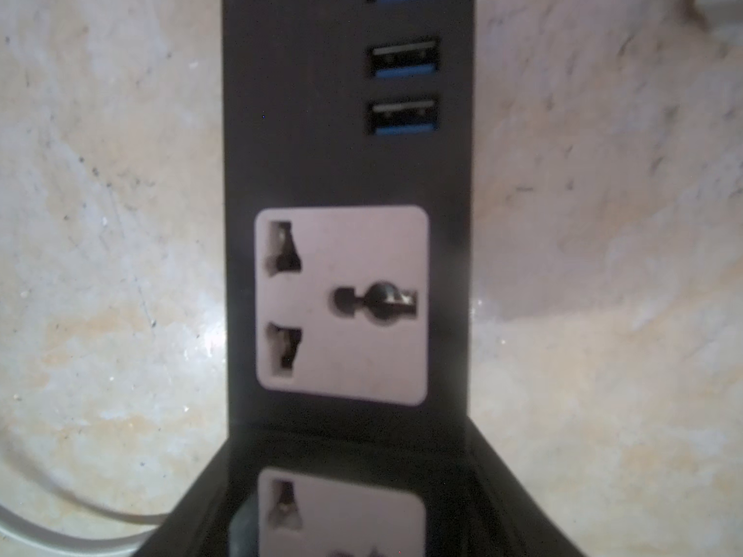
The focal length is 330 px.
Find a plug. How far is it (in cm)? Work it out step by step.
Position in the image: (341, 261)
Edge pixels: (255, 306), (427, 306)
Apparent size = 427 - 255 = 172 px
Physical size ~ 3.4 cm
Depth = focal length * physical size / apparent size = 330 * 3.4 / 172 = 6.5 cm
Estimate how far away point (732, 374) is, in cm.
12.1
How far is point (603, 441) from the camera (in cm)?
13.6
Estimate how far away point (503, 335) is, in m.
0.124
